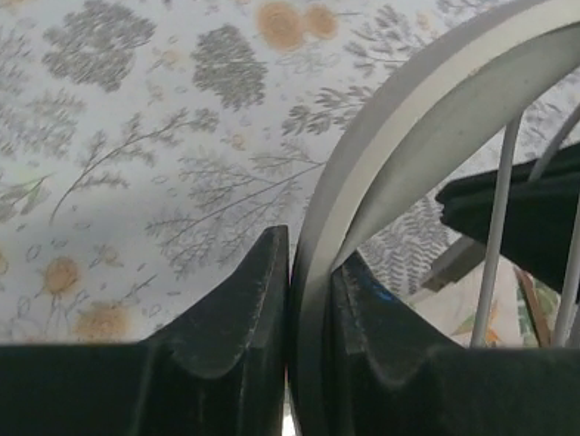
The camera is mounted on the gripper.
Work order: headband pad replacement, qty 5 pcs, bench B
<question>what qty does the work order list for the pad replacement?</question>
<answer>5 pcs</answer>
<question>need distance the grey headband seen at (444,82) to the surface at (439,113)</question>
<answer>approximately 7 mm</answer>
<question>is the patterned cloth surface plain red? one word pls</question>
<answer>No</answer>
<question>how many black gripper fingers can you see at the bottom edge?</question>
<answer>There are two black gripper fingers.</answer>
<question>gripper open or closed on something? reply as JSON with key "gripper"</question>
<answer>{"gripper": "closed"}</answer>
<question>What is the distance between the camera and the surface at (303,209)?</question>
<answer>approximately 431 mm</answer>
